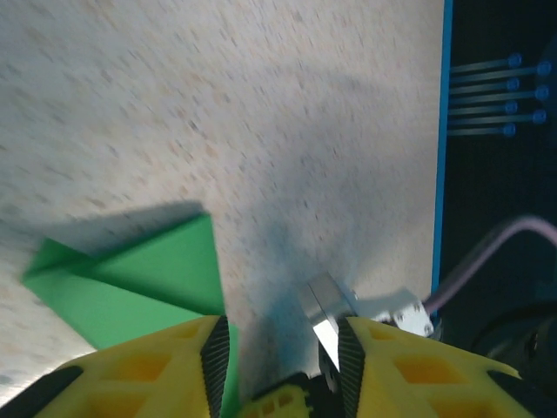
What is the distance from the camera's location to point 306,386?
0.206m

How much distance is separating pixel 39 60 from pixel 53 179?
0.134 ft

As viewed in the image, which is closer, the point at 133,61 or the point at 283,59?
the point at 133,61

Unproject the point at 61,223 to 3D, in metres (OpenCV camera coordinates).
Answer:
(-0.080, 0.005, 0.124)

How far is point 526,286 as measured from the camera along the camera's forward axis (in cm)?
58.8

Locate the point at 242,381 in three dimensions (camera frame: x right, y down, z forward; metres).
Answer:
(-0.023, 0.109, 0.212)

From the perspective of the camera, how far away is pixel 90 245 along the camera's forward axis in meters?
0.134

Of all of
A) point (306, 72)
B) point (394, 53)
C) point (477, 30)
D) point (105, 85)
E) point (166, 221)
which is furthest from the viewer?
point (477, 30)

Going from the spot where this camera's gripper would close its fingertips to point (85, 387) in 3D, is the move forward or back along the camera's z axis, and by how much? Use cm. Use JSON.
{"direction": "back", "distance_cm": 3.7}

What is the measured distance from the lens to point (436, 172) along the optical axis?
0.585 meters

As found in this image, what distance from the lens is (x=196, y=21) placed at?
6.47 inches

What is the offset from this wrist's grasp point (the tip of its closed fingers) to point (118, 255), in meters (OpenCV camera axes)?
(-0.068, -0.015, 0.047)

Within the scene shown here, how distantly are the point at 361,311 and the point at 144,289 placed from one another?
0.104 meters

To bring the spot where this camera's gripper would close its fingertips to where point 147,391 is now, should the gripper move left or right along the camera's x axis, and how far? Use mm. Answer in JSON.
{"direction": "left", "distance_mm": 23}

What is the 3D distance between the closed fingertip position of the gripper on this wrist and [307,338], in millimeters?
194

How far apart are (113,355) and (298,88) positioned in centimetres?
20.8

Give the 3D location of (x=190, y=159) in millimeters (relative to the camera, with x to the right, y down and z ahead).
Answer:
(-44, -24, 168)

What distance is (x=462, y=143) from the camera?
60.9 cm

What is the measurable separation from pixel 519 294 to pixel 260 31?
0.645 meters

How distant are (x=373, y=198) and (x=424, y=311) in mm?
202

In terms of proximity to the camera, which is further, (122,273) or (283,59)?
(283,59)

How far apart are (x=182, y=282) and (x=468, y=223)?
1.995 feet

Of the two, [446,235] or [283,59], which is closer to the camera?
[283,59]

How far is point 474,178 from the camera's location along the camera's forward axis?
0.607 meters

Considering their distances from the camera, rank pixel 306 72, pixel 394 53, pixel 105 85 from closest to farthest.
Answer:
pixel 105 85, pixel 306 72, pixel 394 53

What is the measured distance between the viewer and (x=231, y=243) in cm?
19.6

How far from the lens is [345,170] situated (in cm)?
30.1
